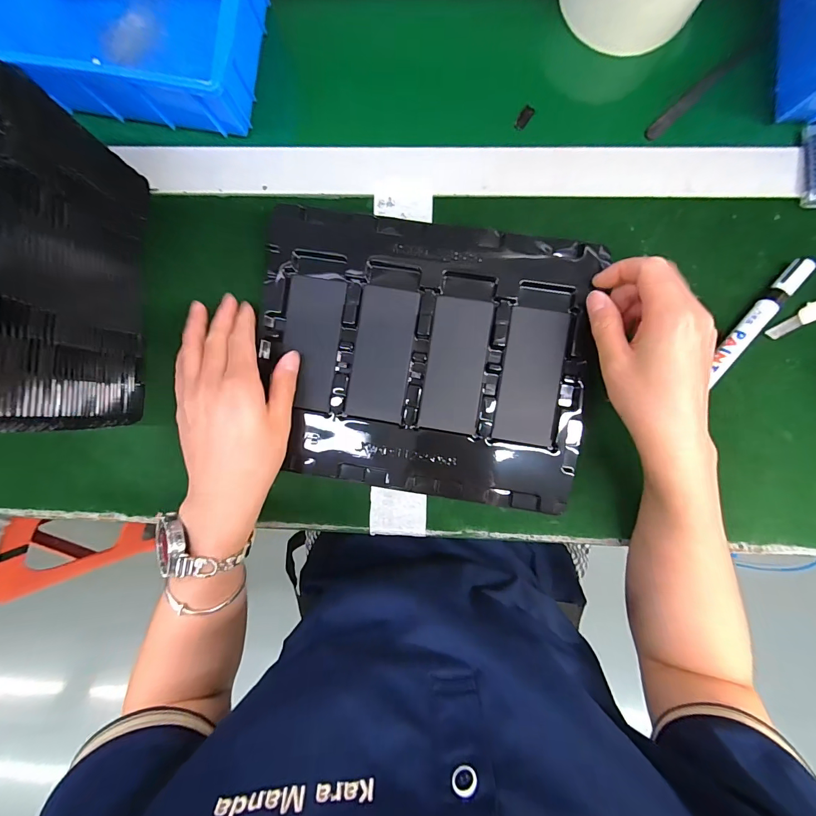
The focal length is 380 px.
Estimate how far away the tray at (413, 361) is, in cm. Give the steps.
Edges: (259, 334), (587, 381)
True size ≈ 27.2 cm
Size in pixels = √((587 - 259)² + (381 - 334)²) = 331 px
Distance = focal length · true size / size in pixels = 380 · 27.2 / 331 = 31.2 cm
